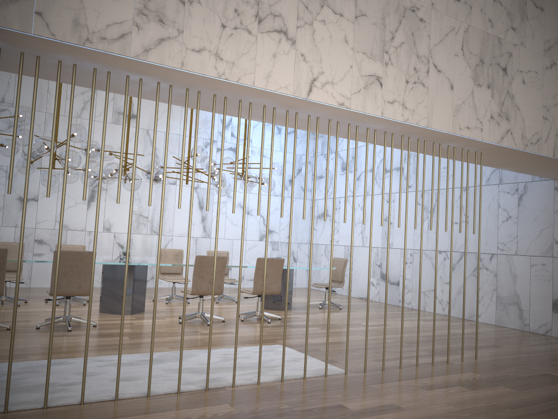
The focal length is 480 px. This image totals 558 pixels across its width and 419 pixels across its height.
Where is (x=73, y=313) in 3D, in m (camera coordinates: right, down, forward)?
(-3.09, 1.57, 7.25)

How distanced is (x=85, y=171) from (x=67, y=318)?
3435 millimetres

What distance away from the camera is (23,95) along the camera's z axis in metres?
10.2

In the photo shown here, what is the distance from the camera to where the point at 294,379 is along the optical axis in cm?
441

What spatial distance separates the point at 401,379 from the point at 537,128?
354 centimetres

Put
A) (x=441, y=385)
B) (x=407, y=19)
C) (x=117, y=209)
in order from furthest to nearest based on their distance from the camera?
(x=117, y=209) → (x=407, y=19) → (x=441, y=385)

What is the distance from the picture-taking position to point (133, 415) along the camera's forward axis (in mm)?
3326

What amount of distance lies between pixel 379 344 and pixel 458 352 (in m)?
0.97

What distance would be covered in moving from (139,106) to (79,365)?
7.97 feet

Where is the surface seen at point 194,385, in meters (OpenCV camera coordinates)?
(-0.70, 1.46, 4.00)

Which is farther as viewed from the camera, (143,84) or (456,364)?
(456,364)

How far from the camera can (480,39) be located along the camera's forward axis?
17.8 ft

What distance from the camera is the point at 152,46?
3.54m

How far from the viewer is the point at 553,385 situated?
4722 mm

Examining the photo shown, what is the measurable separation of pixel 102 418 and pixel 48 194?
1.58 m

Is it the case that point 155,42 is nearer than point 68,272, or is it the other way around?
point 155,42

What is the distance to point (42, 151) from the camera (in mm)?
6570

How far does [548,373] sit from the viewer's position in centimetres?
520

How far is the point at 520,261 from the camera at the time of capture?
8218 millimetres

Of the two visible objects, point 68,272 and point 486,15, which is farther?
point 68,272

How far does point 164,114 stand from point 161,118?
0.13 meters

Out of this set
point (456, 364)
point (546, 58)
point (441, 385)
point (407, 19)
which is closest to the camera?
point (441, 385)

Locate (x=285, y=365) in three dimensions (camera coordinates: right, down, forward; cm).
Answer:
(6, 156, 485)
